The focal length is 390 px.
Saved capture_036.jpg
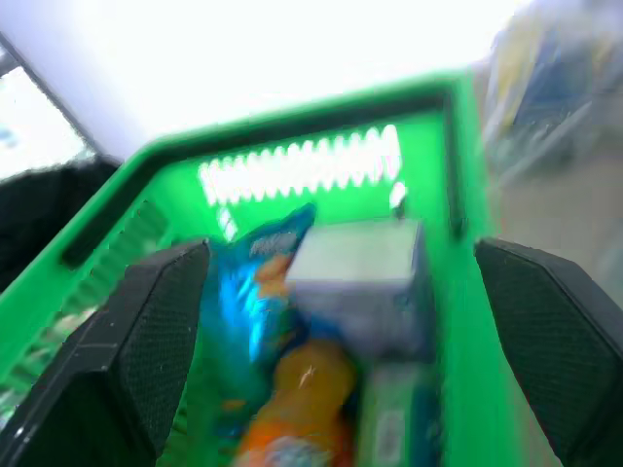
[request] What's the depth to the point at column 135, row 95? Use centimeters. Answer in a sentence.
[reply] Looking through the camera, the point at column 135, row 95 is about 81.5 centimetres away.
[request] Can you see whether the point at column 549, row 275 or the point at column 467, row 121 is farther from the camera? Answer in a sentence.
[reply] Given the point at column 549, row 275 and the point at column 467, row 121, the farther one from the lens is the point at column 467, row 121.
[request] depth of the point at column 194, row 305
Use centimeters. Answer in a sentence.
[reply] The camera is separated from the point at column 194, row 305 by 8.9 centimetres.
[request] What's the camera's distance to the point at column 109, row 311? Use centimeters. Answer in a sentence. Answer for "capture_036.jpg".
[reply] The distance between the camera and the point at column 109, row 311 comes out to 6.5 centimetres.
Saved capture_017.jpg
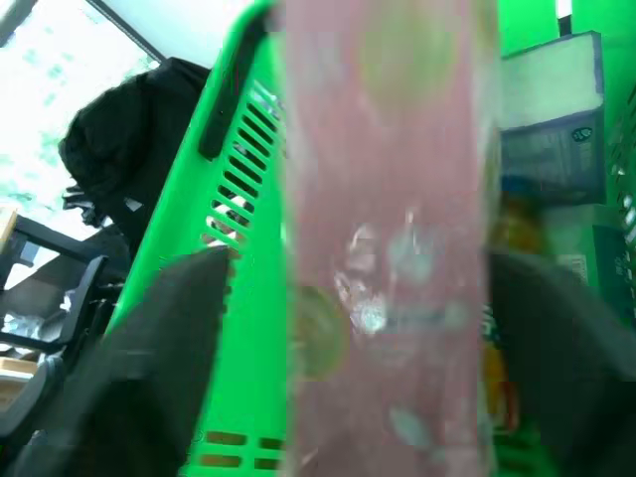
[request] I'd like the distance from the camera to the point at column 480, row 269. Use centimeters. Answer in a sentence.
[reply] The distance between the camera and the point at column 480, row 269 comes out to 8.5 centimetres.
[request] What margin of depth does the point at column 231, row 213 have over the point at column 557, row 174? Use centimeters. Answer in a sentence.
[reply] The range offset of the point at column 231, row 213 beyond the point at column 557, row 174 is 7.4 centimetres.
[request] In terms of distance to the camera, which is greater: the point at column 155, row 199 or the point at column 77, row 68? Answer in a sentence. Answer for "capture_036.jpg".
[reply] For the point at column 155, row 199 versus the point at column 77, row 68, the deeper object is the point at column 77, row 68.
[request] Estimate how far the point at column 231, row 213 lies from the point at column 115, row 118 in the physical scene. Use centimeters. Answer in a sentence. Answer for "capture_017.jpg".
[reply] The vector from the point at column 115, row 118 to the point at column 231, row 213 has a length of 62.3 centimetres.
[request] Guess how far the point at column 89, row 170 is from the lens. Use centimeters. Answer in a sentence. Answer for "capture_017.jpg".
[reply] The point at column 89, row 170 lies at roughly 82.9 centimetres from the camera.
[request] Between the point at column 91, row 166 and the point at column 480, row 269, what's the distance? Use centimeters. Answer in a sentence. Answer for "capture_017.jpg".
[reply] The 3D distance between the point at column 91, row 166 and the point at column 480, row 269 comes to 91.8 centimetres.
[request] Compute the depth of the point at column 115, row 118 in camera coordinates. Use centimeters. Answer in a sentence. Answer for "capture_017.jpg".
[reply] The z-distance from the camera to the point at column 115, row 118 is 78.3 centimetres.
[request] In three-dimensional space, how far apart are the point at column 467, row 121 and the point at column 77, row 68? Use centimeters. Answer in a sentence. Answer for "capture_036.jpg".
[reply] In the real scene, the point at column 467, row 121 and the point at column 77, row 68 are separated by 91.3 centimetres, point to point.
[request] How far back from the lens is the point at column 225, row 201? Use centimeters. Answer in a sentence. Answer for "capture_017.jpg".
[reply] The picture puts the point at column 225, row 201 at a depth of 30.2 centimetres.
